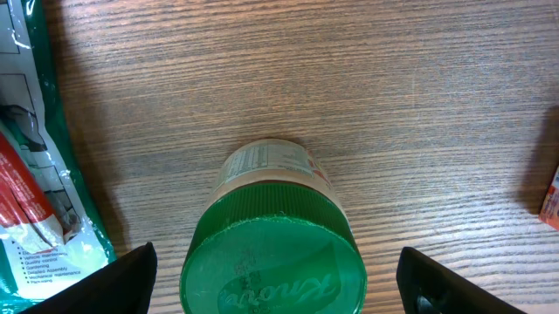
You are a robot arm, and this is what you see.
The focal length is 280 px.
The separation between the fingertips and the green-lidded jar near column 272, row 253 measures 0.5 cm.
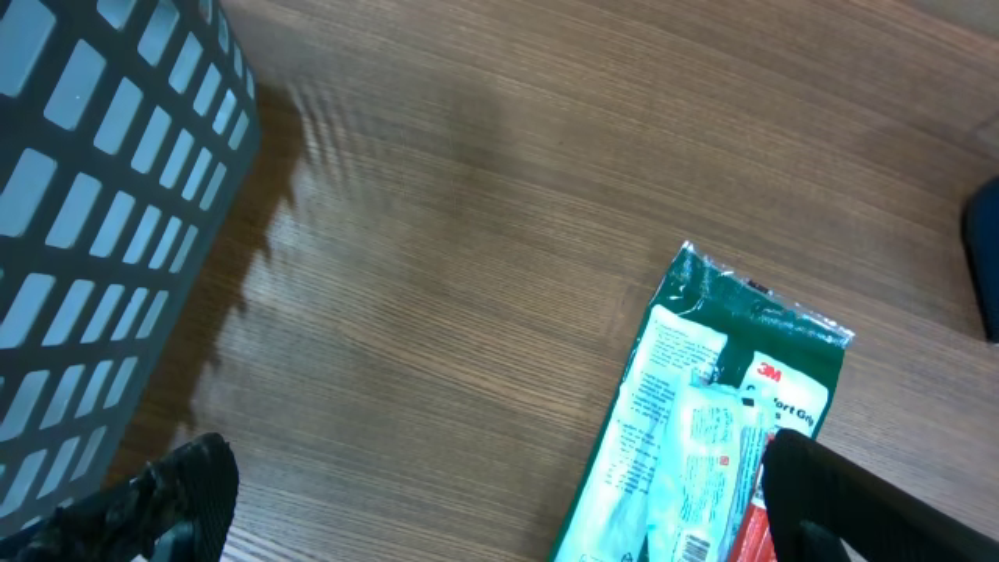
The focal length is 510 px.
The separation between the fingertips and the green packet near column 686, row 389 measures 22.2 cm.
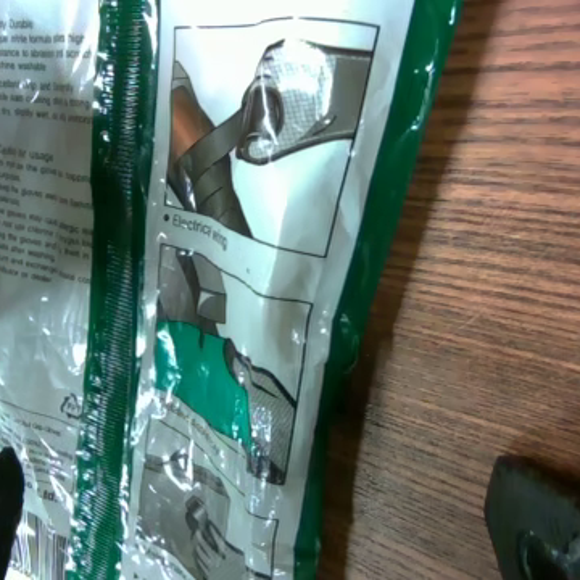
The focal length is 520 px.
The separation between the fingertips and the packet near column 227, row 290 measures 3.6 cm.
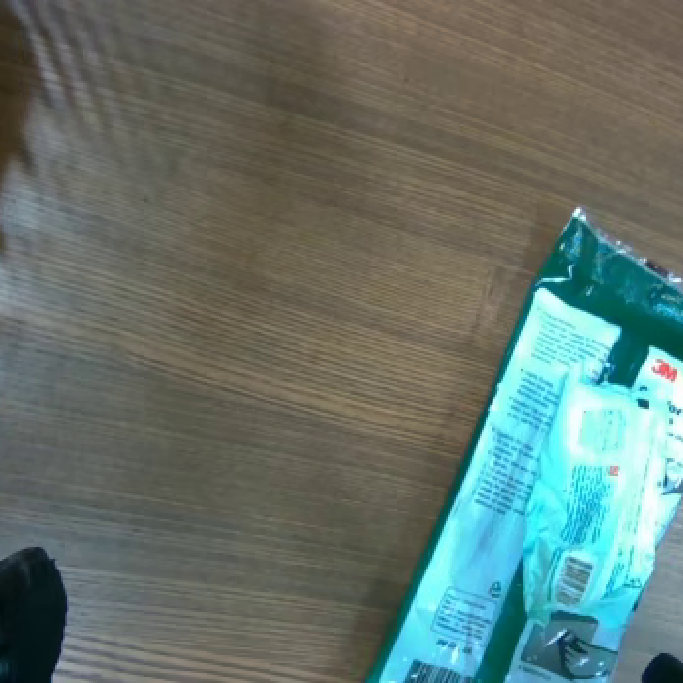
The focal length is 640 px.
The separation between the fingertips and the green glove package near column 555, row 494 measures 22.4 cm.
